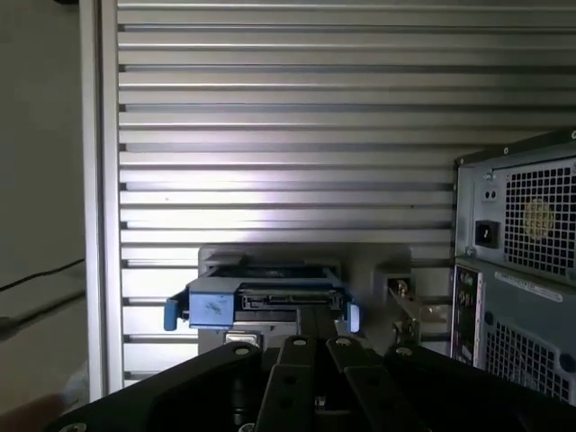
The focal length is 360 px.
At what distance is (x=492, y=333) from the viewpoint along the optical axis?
29.0cm

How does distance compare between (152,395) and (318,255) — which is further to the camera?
(318,255)

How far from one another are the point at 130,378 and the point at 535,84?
0.518 m

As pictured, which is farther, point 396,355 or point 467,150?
point 467,150

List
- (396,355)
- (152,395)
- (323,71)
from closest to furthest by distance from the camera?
(152,395), (396,355), (323,71)

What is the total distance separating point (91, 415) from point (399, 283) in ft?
0.916

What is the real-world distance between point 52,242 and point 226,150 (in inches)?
42.03

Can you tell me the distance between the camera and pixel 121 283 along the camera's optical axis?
14.49 inches

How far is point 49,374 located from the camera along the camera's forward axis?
116.4 cm

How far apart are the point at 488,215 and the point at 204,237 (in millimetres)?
272

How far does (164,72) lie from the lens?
35.7cm

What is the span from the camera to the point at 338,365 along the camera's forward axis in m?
0.100

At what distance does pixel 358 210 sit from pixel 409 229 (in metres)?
0.057

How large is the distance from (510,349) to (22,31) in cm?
148.3

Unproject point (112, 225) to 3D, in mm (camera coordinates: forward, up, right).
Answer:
(361, -5, -181)

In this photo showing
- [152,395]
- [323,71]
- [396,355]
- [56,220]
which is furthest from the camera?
[56,220]

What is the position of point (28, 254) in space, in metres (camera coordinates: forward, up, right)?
(1.148, -0.111, -0.850)

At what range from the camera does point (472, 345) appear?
0.320m

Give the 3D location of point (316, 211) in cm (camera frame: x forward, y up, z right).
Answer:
(36.2, 0.8, 2.8)

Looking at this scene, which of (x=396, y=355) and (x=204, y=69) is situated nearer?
(x=396, y=355)

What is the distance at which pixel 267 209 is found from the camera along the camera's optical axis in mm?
362

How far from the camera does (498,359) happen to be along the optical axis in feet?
0.928

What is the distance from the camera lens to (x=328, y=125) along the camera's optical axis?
0.359 metres
